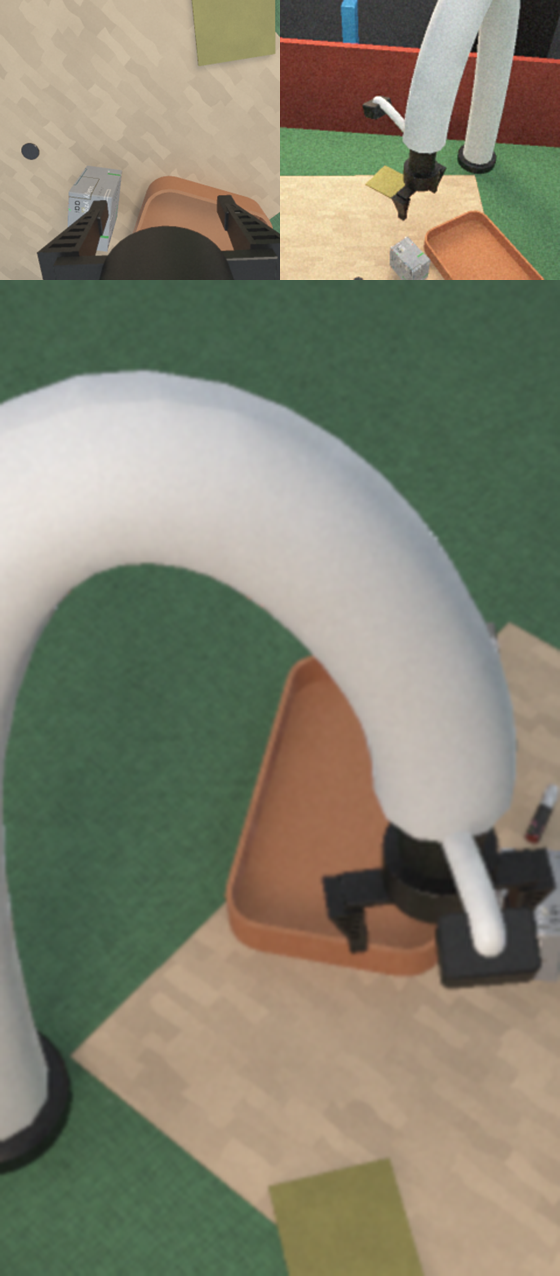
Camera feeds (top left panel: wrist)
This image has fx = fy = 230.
Let me know the depth of the coin seen at (30, 151).
Answer: About 263 mm.
ok so pixel (1, 100) and the tile seen at (233, 18), which one is further away from the camera in this shot
Answer: Pixel (1, 100).
Compare the depth of pixel (235, 51) and pixel (35, 83). Which is farther?
Answer: Pixel (35, 83).
Can you tell if the box seen at (91, 190) is more than 130 mm away from the camera?
Answer: Yes.
Say the depth of pixel (6, 269).
Answer: About 324 mm.
What depth does the camera see pixel (11, 44) at?
Answer: About 230 mm.
Report the depth value at pixel (173, 135).
Answer: About 244 mm.
